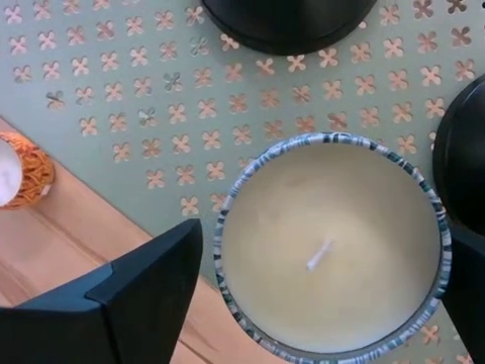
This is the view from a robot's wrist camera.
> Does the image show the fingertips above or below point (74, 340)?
above
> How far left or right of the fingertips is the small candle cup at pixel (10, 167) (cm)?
23 centimetres to the left
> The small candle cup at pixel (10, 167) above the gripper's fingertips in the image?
yes
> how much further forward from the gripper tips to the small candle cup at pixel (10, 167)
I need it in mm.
144 millimetres
